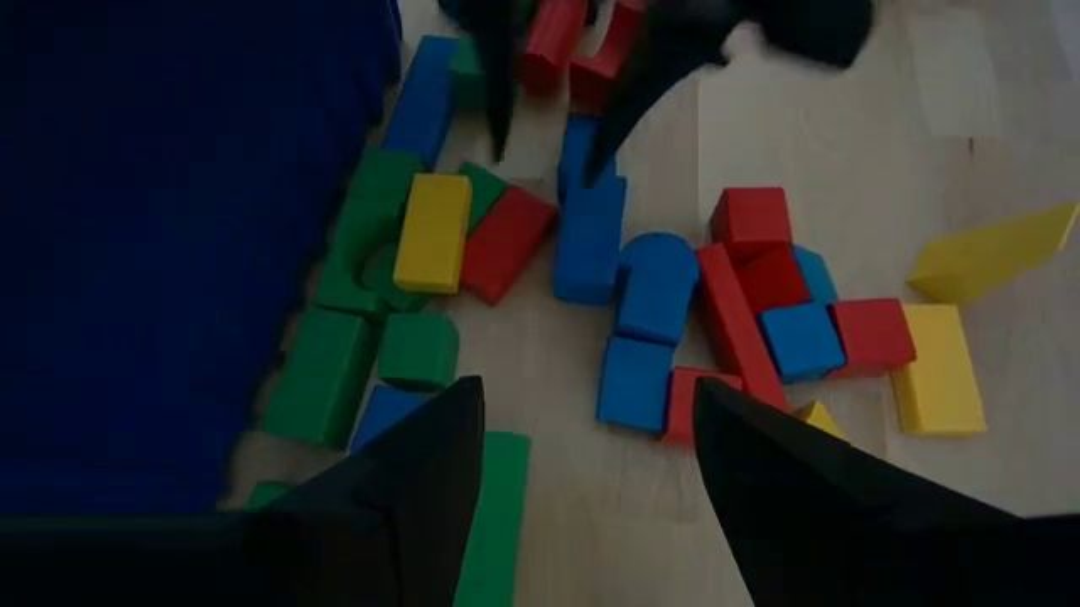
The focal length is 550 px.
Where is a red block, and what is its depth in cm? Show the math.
Pixel: (508, 236)
Endpoints: (469, 288), (536, 197)
Apparent size = √((536 − 469)² + (288 − 197)²) = 113 px
True size ≈ 6.1 cm
Distance from the camera = focal length × true size ÷ apparent size = 550 × 6.1 ÷ 113 = 29.7 cm
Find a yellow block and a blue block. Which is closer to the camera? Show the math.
Yellow block: pixel (441, 196), depth ≈ 27.5 cm
Blue block: pixel (797, 327), depth ≈ 24.3 cm
Depths: 24.3 < 27.5
Closer to the camera: blue block
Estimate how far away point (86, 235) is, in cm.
14.8
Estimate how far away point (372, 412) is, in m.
0.236
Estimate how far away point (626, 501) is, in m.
0.247
